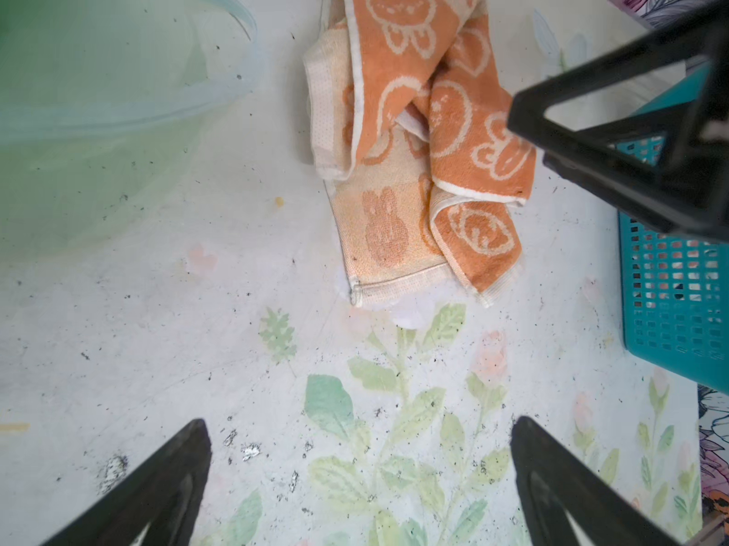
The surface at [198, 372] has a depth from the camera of 0.184 metres.
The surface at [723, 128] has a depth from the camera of 0.092 metres.
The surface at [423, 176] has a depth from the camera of 0.259 metres.
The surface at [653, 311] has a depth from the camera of 0.358 metres.
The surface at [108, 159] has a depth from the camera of 0.166 metres.
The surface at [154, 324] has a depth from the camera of 0.175 metres.
